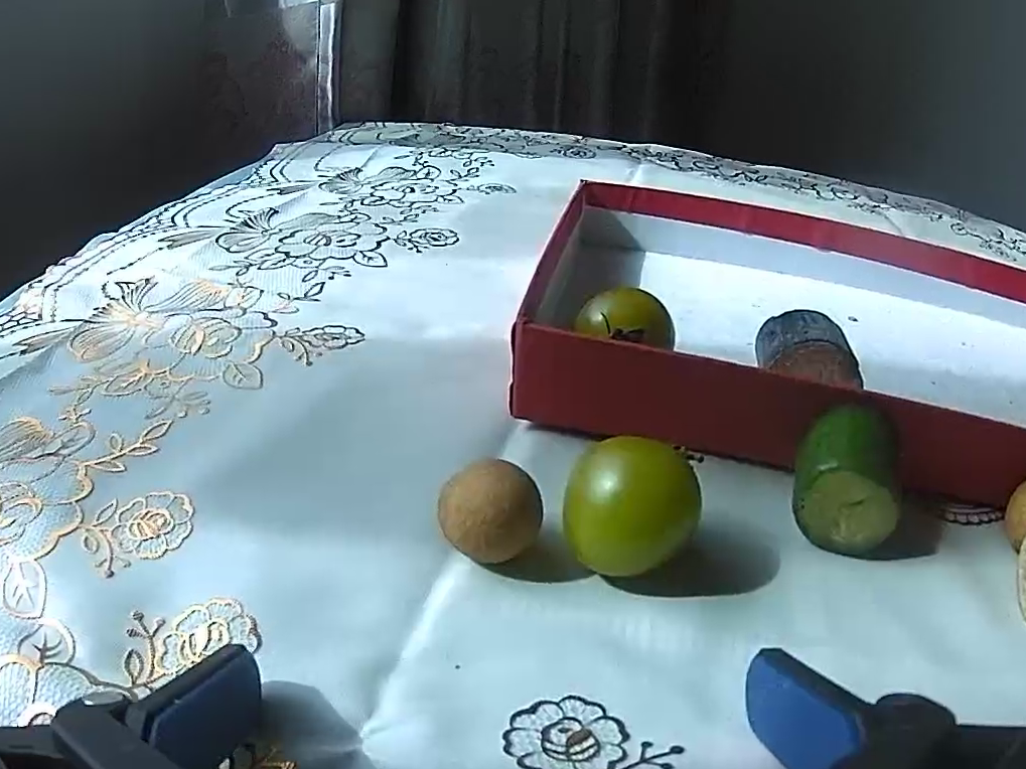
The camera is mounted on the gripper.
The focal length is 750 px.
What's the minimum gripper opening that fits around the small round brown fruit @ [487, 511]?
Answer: 2.5 cm
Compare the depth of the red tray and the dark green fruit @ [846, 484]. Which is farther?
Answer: The red tray
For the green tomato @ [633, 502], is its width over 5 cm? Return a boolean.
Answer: False
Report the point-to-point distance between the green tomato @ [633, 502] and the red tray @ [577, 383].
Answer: 6.4 cm
